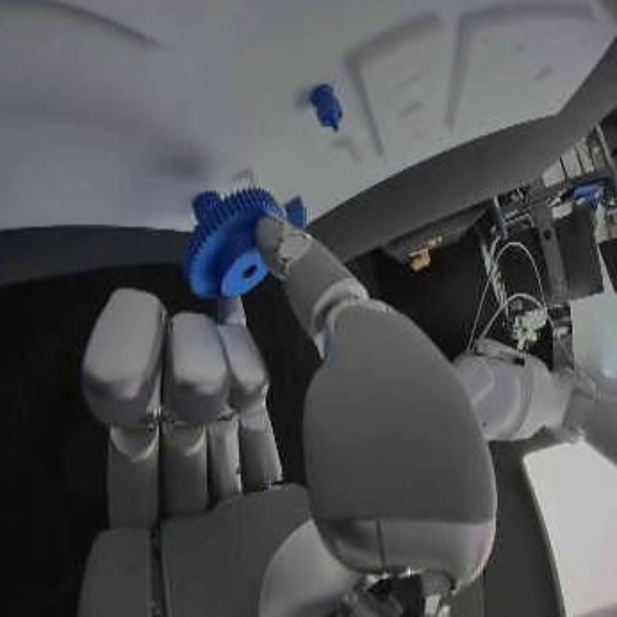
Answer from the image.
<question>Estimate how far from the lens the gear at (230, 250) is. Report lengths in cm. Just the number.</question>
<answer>11.8</answer>
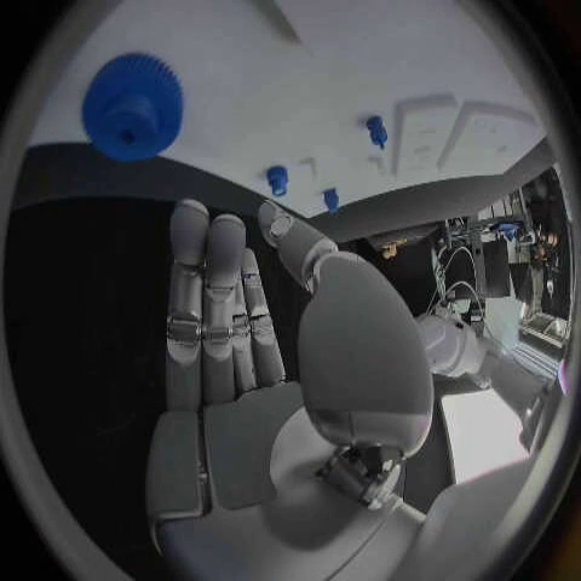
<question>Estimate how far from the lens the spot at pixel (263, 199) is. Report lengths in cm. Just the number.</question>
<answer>21.4</answer>
